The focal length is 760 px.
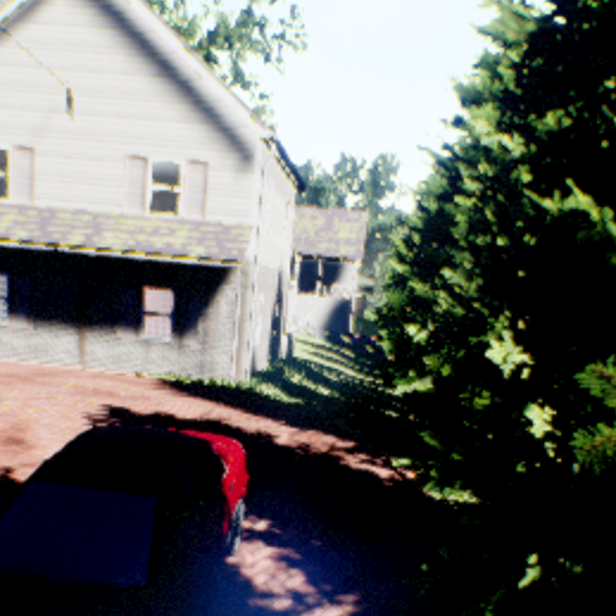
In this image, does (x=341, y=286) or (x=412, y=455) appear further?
(x=341, y=286)

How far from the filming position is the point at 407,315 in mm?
23826

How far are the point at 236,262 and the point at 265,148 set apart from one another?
3.92m

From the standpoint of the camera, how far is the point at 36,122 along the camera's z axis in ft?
74.5

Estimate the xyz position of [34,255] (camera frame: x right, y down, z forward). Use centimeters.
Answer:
(-802, -139, 2274)

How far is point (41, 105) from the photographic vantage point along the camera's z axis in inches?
893

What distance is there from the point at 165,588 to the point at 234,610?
1.70 meters

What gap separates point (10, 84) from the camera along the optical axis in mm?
22738

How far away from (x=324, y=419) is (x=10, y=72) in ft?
46.4

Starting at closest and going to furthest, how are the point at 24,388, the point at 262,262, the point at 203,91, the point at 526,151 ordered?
the point at 526,151 < the point at 24,388 < the point at 203,91 < the point at 262,262

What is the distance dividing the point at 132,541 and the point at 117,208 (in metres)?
17.4

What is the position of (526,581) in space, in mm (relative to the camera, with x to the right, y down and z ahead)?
(1890, 2360, 6293)

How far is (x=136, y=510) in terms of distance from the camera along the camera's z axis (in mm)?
6554

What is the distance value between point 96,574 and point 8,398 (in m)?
9.74

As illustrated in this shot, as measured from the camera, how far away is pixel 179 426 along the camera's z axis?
13.7 m

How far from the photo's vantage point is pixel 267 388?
21.9 m

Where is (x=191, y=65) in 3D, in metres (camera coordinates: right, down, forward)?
(-3.15, -6.23, 21.92)

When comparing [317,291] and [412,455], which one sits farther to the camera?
[317,291]

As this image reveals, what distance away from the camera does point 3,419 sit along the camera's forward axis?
12.8m

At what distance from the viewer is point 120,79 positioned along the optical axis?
22489mm

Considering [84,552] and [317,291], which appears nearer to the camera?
[84,552]

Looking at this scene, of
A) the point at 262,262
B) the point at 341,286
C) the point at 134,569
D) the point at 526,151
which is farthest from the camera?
the point at 341,286

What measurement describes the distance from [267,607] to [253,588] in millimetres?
390
